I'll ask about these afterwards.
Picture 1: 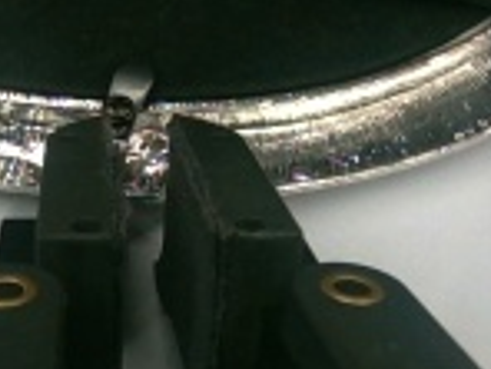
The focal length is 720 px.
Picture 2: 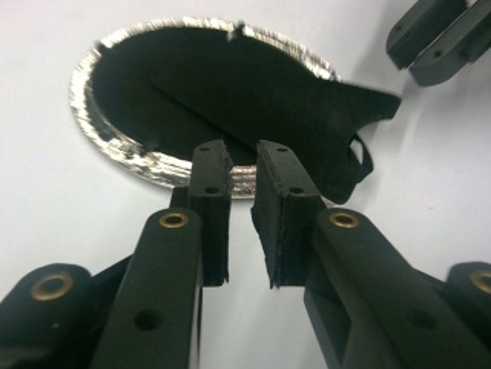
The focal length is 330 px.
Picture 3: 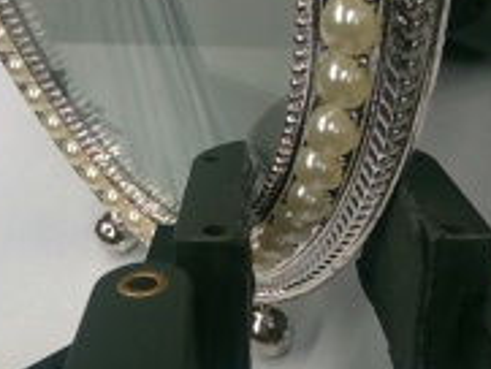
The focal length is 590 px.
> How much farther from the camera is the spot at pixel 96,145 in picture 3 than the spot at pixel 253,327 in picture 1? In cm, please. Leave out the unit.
7.5
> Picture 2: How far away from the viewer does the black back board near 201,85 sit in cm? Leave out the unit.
19.9
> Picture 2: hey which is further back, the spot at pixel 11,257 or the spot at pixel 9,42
spot at pixel 9,42
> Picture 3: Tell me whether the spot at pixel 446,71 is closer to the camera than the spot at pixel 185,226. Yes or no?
No
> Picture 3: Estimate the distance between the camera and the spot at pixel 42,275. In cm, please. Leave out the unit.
17.6
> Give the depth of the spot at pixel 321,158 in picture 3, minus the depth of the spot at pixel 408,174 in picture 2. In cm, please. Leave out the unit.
-8.1
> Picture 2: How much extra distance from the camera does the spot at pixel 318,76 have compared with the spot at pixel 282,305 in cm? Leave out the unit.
6.1
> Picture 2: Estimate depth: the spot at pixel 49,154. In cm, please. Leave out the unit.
18.3
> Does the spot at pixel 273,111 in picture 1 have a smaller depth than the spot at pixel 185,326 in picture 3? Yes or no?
No
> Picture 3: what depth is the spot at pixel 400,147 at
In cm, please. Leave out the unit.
8.3
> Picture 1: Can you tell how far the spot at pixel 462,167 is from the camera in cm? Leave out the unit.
12.6
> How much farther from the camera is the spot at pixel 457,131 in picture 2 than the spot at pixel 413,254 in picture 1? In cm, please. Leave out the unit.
6.5
